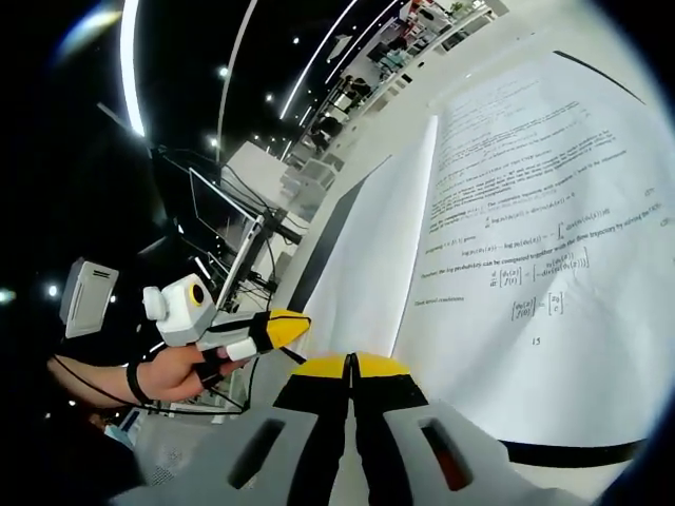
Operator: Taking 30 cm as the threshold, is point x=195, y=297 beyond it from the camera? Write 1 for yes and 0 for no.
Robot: 0
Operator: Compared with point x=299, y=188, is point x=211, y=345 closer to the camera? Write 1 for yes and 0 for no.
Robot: 1
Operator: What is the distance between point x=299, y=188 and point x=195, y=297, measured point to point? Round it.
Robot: ~380 cm
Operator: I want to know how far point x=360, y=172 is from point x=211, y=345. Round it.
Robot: ~42 cm
